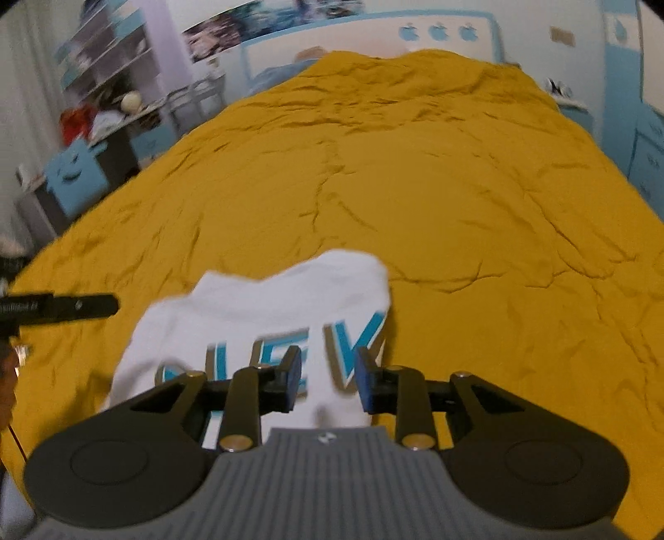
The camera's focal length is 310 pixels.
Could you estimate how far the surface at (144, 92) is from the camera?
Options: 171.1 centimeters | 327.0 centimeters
171.1 centimeters
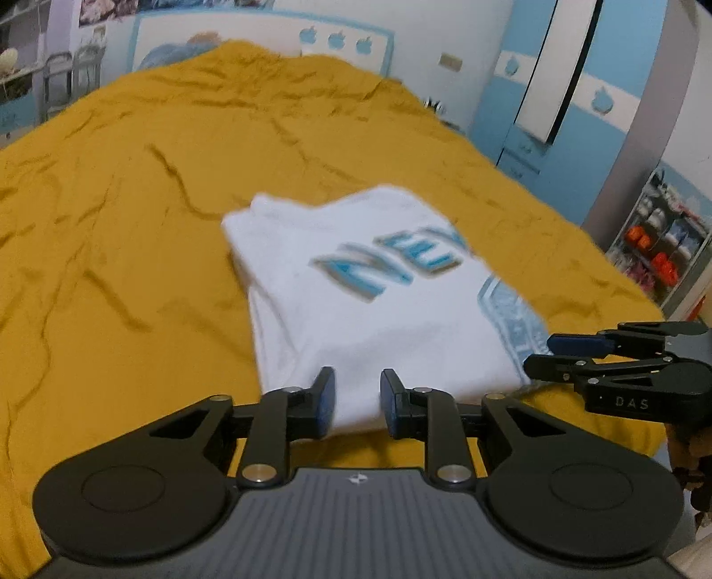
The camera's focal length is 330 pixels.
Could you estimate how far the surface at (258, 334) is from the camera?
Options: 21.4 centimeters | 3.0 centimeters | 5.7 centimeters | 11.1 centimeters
21.4 centimeters
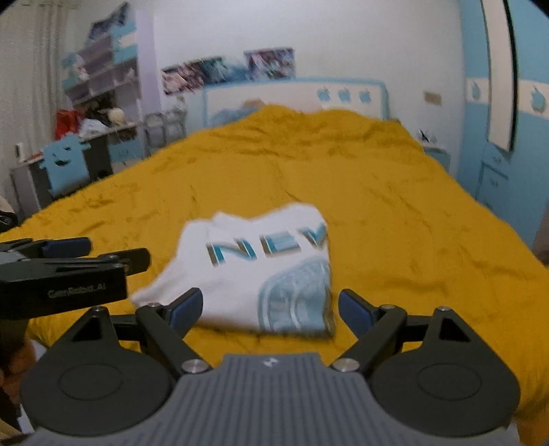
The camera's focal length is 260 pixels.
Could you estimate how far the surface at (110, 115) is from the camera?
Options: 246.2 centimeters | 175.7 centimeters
175.7 centimeters
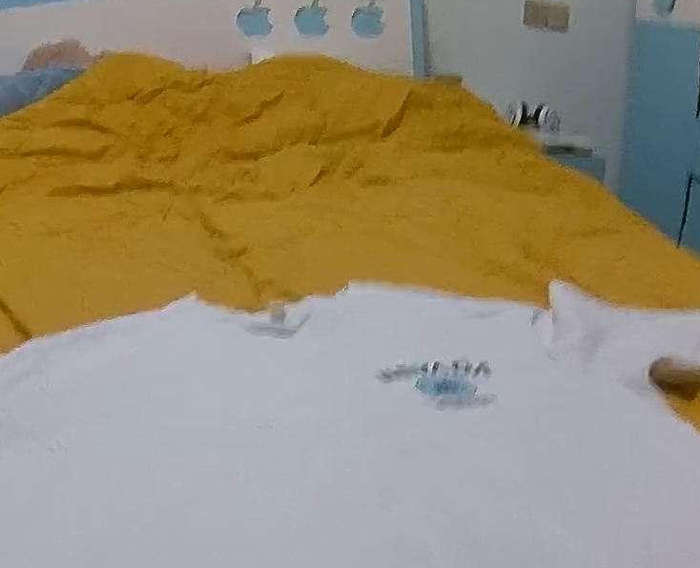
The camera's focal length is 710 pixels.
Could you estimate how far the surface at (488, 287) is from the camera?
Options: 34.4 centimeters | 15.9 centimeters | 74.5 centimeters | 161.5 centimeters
74.5 centimeters
